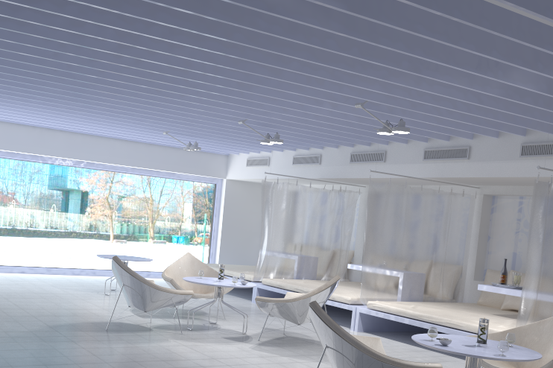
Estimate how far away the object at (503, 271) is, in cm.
754.5
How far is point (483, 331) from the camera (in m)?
4.420
